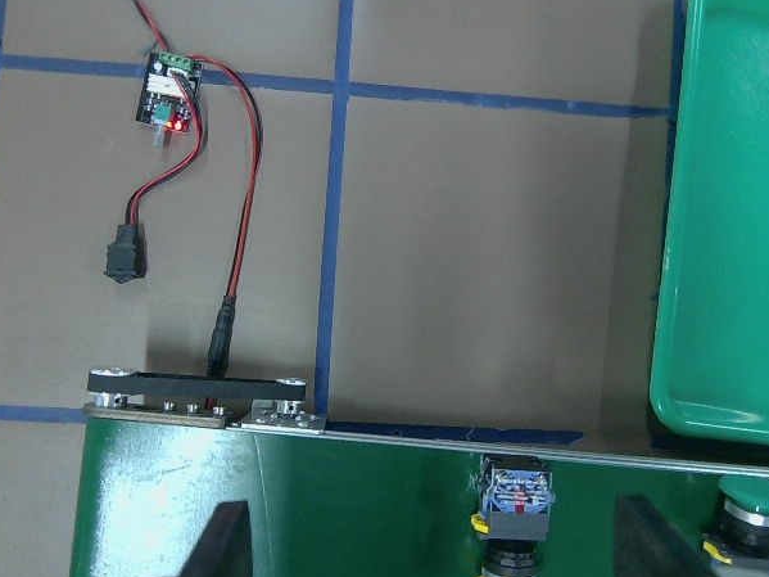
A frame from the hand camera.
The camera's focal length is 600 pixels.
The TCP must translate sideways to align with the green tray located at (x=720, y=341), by 9 inches right.
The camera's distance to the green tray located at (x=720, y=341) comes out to 17 inches.
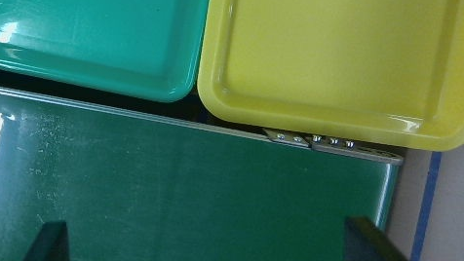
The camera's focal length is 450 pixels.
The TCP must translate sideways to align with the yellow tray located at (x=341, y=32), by 6 inches right.
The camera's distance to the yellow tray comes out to 17 inches.
